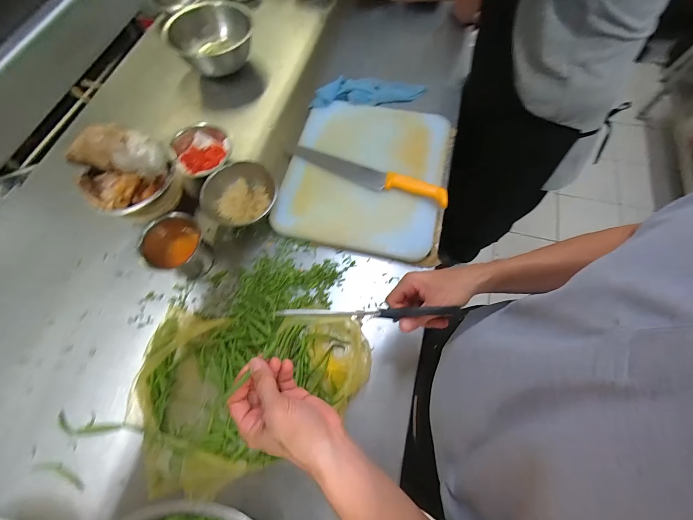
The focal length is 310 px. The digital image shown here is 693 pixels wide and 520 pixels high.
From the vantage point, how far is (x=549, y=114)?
0.662 metres

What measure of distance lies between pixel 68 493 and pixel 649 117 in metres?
2.855

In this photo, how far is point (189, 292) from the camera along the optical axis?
0.626 meters

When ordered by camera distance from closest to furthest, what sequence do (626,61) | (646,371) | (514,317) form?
(646,371), (514,317), (626,61)

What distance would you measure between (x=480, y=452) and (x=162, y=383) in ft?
1.712

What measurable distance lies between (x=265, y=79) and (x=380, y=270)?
675 millimetres

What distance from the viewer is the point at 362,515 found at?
0.275 meters

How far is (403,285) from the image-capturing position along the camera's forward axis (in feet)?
1.417

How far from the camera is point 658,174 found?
1.631 metres

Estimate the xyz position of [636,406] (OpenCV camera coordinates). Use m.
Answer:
(0.171, 0.086, 0.181)

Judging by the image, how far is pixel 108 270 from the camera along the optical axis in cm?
65.3

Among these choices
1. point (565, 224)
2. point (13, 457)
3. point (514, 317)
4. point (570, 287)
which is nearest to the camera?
point (570, 287)

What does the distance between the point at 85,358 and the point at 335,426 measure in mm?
559

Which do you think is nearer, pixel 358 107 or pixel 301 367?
pixel 301 367

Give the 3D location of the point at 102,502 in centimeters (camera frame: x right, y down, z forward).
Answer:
(-38.9, 38.5, 48.8)

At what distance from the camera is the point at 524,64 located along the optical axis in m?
0.597

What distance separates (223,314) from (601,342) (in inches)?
22.69

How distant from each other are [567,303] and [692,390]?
118mm

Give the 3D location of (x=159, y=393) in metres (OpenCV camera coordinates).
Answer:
(-0.329, 0.235, 0.540)

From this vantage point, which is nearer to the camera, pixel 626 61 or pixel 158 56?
pixel 626 61

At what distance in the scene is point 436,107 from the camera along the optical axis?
2.787 feet

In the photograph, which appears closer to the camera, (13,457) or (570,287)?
(570,287)

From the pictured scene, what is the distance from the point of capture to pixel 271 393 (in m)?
0.307
